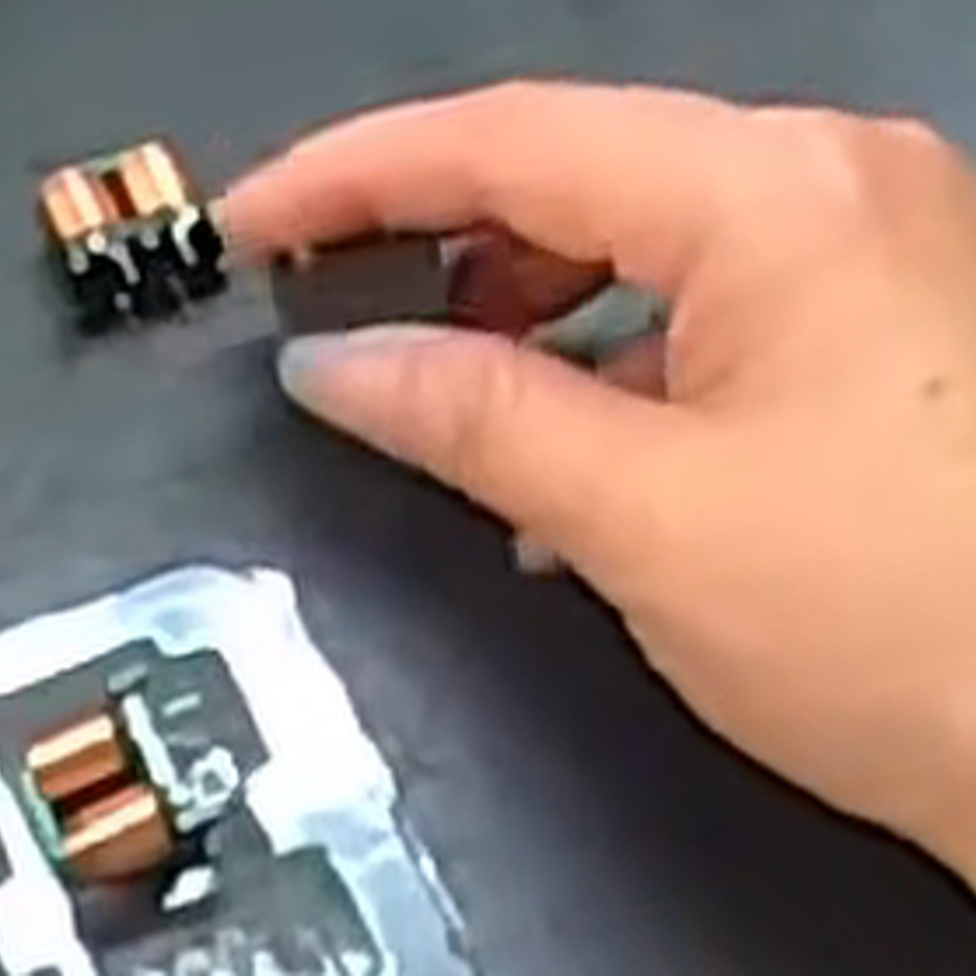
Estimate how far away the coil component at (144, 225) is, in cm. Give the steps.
Endpoints: (112, 151), (161, 318)
Actual span: about 2.4 cm
Span in pixels = sqrt((161 - 112)^2 + (318 - 151)^2) = 174 px
Focal length: about 2770 px
Distance = focal length * actual span / span in pixels = 2770 * 2.4 / 174 = 38.2 cm
